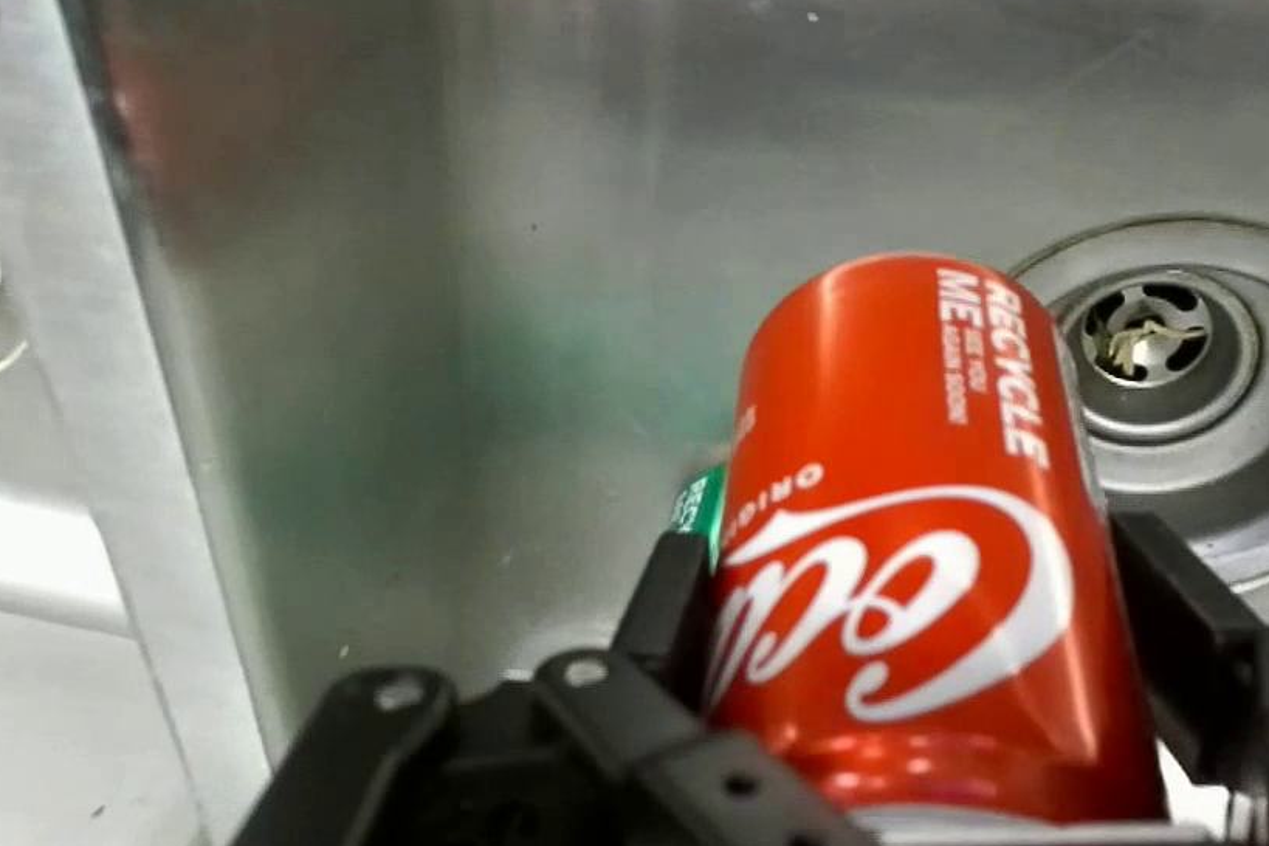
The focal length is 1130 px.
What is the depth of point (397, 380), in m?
0.240
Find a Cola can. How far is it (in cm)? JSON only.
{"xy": [921, 665], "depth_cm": 12.3}
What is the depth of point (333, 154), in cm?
19.9
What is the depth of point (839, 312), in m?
0.164
